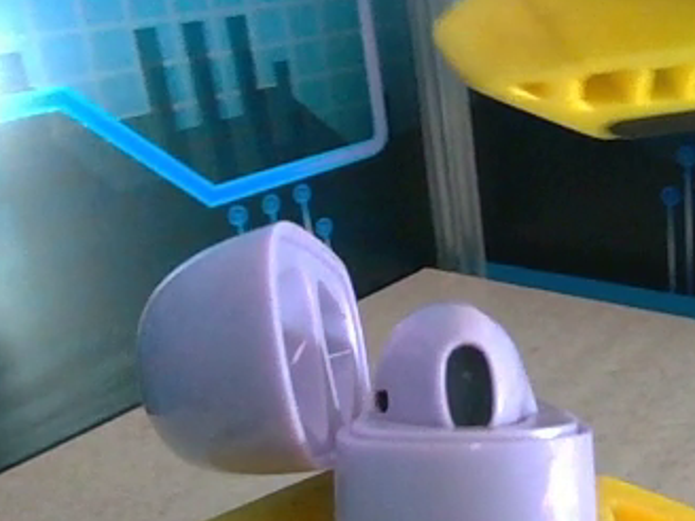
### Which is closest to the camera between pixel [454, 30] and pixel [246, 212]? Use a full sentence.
Of pixel [454, 30] and pixel [246, 212], the lower depth value goes to pixel [454, 30].

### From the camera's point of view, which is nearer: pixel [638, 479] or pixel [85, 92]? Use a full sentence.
Of the two, pixel [638, 479] and pixel [85, 92], the one nearest the camera is pixel [638, 479].

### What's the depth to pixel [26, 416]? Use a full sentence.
The range from the camera to pixel [26, 416] is 652 mm.

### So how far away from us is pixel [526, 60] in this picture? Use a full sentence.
Pixel [526, 60] sits 139 mm from the camera.

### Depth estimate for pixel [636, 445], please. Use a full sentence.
Judging by eye, pixel [636, 445] is 525 mm from the camera.

